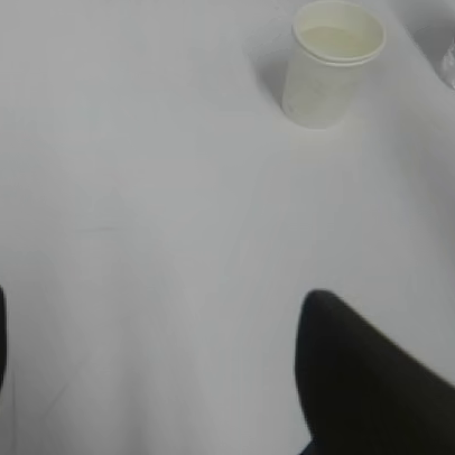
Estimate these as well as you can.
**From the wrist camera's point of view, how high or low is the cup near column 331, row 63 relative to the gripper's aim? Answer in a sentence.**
In tool coordinates, the vertical delta from the gripper's pointing axis to the cup near column 331, row 63 is 8 mm up.

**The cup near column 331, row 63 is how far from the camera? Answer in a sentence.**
Measured from the camera, the cup near column 331, row 63 is 386 mm away.

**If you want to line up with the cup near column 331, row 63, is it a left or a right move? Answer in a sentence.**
For alignment with the cup near column 331, row 63, the direction of travel is right.

